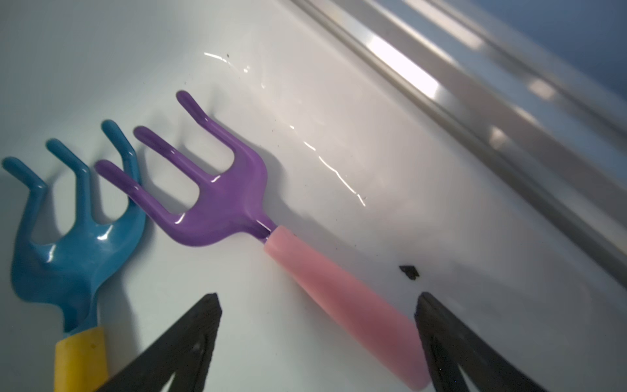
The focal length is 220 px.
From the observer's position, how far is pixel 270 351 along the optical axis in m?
0.125

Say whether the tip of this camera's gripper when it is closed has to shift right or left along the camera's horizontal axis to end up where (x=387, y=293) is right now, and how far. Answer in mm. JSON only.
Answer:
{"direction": "right", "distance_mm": 45}

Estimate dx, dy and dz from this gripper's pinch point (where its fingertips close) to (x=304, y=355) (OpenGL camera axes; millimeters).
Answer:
(-5, -37, -29)

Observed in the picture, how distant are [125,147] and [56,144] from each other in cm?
3.8

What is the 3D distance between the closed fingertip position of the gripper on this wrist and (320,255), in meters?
0.032

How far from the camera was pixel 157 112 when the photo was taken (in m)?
0.158

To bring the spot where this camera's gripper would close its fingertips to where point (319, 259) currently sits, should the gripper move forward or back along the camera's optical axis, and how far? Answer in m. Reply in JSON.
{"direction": "forward", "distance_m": 0.026}

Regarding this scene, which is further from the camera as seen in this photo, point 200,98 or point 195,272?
point 200,98

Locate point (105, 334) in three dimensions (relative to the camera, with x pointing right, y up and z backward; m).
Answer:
(-0.118, -0.077, -0.125)

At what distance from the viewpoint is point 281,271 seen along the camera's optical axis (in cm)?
13.7

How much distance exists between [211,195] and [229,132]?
1.73 inches

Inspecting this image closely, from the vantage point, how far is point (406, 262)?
0.452ft

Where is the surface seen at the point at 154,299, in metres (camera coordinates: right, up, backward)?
(-0.095, -0.062, -0.132)

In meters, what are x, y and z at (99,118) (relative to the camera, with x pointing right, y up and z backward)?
(-0.151, 0.047, -0.156)

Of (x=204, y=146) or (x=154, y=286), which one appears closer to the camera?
(x=154, y=286)

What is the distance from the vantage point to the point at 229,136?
0.148m

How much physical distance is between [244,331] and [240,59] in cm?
16.6

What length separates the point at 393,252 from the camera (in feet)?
0.457

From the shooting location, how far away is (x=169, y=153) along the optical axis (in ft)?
0.472

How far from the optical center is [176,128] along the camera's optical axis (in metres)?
0.157

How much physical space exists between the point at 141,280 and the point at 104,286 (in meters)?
0.021

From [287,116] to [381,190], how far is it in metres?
0.080

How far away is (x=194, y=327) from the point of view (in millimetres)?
82

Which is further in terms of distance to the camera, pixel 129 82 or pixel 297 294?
pixel 129 82

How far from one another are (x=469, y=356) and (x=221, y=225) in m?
0.128
